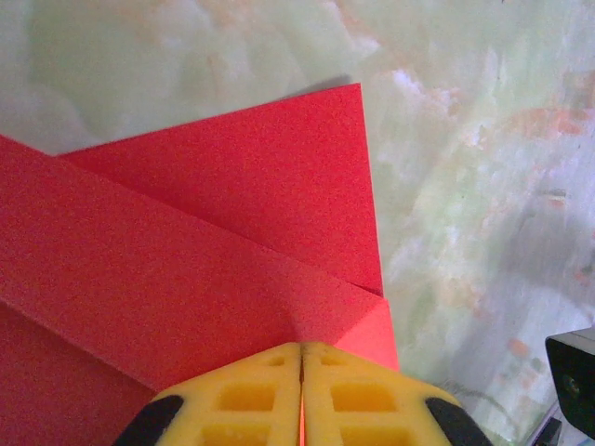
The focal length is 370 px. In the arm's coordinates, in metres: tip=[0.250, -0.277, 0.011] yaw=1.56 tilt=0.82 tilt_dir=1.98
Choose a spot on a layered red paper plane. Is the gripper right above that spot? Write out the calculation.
Layered red paper plane: pixel (168, 255)
Spot straight below the gripper: (300, 336)
Error right in the image ≈ -0.034 m
Error up in the image ≈ 0.030 m
Image right, in the arm's axes = (cos(yaw), sin(yaw)) = (cos(1.56), sin(1.56)) = (0.011, 1.000)
Image up, in the arm's axes = (-sin(yaw), cos(yaw)) = (-1.000, 0.011)
Move = error right · image right + error up · image up = -0.034 · (0.011, 1.000) + 0.030 · (-1.000, 0.011) = (-0.030, -0.034) m
Target = tip + move = (0.250, -0.277) + (-0.030, -0.034) = (0.220, -0.311) m
Distance to move = √((-0.030)² + (-0.034)²) = 0.045 m
Lined up (within 0.02 m)? 0.045 ≥ 0.02, so no
